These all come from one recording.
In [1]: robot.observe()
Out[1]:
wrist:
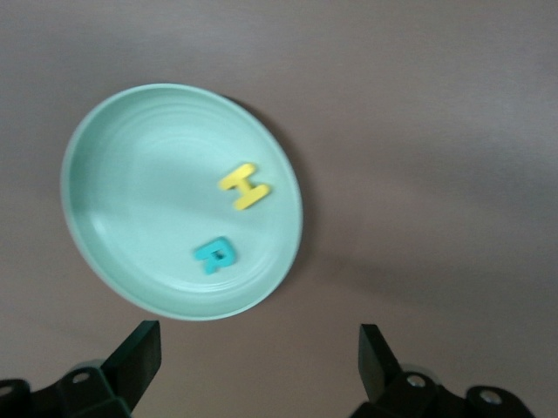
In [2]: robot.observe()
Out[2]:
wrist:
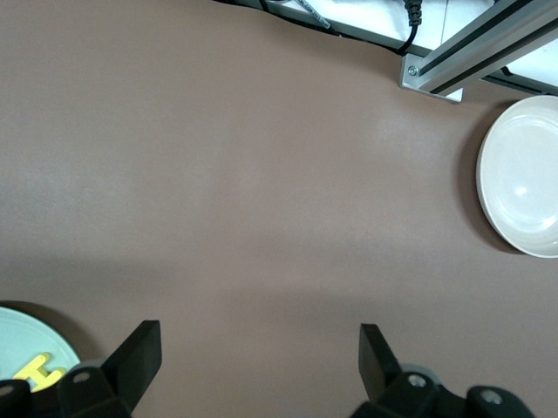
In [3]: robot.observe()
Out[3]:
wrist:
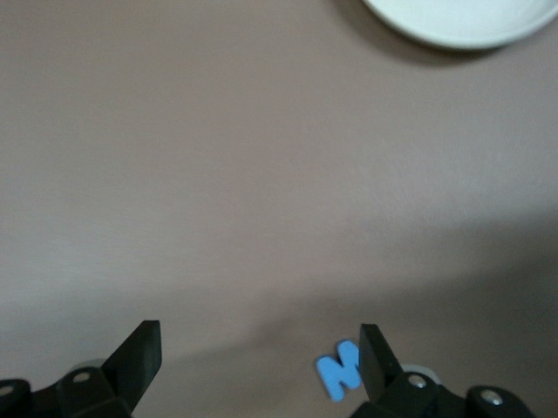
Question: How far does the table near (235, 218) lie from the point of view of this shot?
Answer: 260 mm

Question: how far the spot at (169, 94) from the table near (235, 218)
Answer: 113 mm

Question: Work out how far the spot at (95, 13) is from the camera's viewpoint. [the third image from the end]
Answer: 256 mm

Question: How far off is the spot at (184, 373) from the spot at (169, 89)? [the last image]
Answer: 219 mm

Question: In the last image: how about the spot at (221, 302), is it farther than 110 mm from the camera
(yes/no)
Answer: Yes

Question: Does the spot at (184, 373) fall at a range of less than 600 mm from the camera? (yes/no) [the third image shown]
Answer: Yes

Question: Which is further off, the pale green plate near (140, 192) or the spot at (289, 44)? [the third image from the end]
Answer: The pale green plate near (140, 192)

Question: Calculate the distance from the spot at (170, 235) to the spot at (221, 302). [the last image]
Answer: 64 mm

